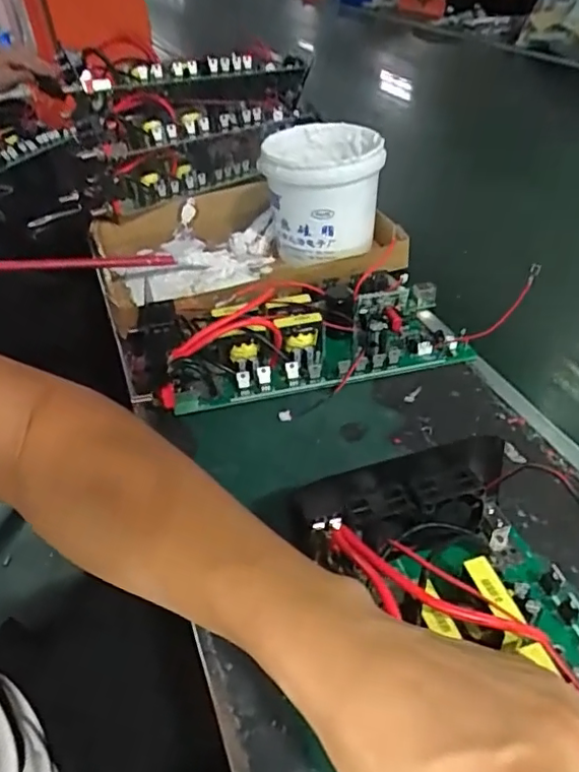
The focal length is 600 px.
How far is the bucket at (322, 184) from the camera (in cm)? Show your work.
Edges: (322, 122), (322, 262)
Physical span ≈ 14.9 cm
Span in the image = 262 − 122 = 140 px
Depth = focal length × physical span / span in the image = 600 × 14.9 / 140 = 63.9 cm
